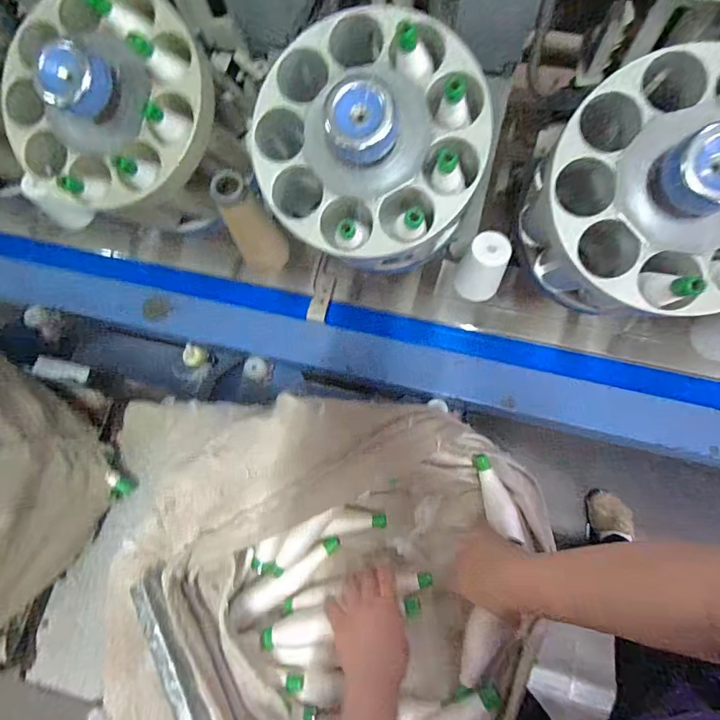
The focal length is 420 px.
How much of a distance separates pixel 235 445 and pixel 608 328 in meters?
0.861

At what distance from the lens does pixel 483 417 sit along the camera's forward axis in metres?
1.083

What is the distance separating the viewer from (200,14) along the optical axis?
58.8 cm

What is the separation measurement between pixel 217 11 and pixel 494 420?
983 mm

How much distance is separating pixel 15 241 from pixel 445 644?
1316mm

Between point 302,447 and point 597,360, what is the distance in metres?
0.791

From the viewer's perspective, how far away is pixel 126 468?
2.091 ft

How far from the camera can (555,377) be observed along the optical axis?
0.867m

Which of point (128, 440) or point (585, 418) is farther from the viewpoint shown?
point (585, 418)

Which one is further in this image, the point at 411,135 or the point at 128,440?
the point at 128,440

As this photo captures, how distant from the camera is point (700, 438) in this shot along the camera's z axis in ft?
2.664

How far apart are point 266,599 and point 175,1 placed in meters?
0.820

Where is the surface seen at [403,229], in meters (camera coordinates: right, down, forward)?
(0.046, -0.137, 0.433)

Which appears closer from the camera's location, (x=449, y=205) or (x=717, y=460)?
(x=449, y=205)

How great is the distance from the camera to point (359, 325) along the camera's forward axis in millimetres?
1014

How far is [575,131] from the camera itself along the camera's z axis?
386 millimetres

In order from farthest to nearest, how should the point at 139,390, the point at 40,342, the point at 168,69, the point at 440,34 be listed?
the point at 139,390 > the point at 40,342 > the point at 168,69 > the point at 440,34

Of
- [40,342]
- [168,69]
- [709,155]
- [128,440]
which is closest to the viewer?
[709,155]

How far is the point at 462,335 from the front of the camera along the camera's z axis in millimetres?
1032

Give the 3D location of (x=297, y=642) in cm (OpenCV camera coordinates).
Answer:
(-7.5, 34.4, 52.9)

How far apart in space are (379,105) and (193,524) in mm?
464

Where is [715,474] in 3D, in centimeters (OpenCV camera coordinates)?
(85.9, 27.5, 101.1)

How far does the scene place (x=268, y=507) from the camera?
0.482 metres
